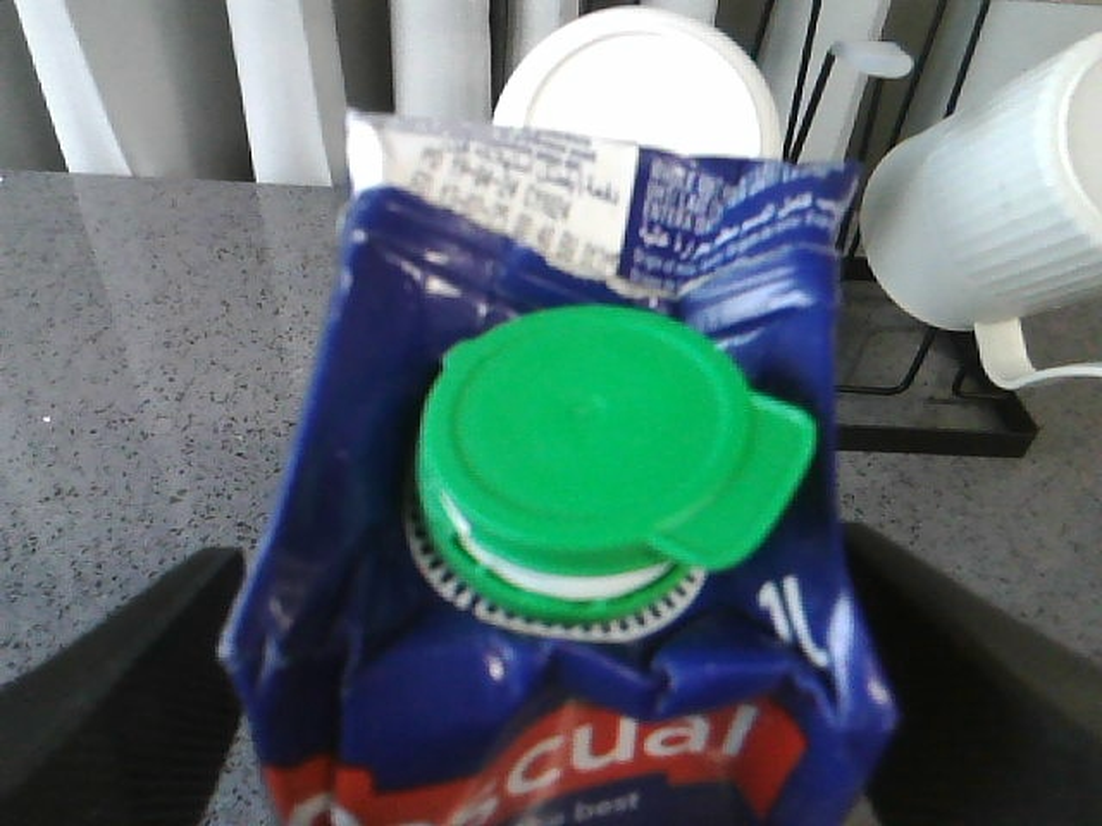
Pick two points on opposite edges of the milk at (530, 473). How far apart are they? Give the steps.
Real size ≈ 5.0 cm
Edge pixels: (284, 473), (830, 473)
Size in the image = 830 - 284 = 546 px
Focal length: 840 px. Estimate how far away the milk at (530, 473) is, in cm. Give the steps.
Depth = focal length * real size / size in the image = 840 * 5.0 / 546 = 7.7 cm
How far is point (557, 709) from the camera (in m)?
0.076
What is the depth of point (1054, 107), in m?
0.240
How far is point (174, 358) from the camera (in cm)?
36.5
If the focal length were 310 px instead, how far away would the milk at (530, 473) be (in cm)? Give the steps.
Depth = focal length * real size / size in the image = 310 * 5.0 / 546 = 2.8 cm
